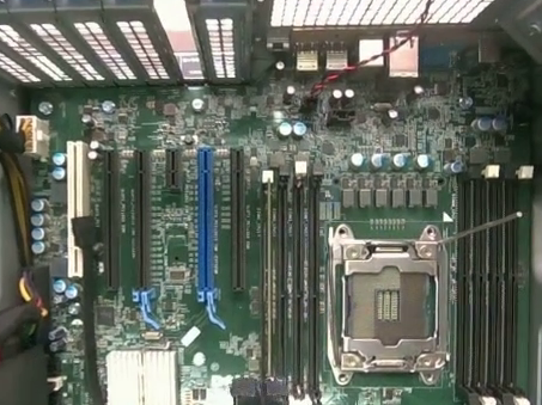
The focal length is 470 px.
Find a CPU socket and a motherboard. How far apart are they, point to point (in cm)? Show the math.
CPU socket: pixel (387, 284), depth ≈ 30.1 cm
Motherboard: pixel (278, 221), depth ≈ 30.2 cm
Offset in the image plane ≈ 8.0 cm
Depth offset = 30.2 − 30.1 = 0.1 cm
Distance = √(offset in the image plane² + depth offset²) = √(8.0² + 0.1²) = 8.0 cm
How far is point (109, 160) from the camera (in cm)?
30.0
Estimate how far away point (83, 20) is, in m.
0.209
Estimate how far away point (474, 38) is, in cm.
27.8
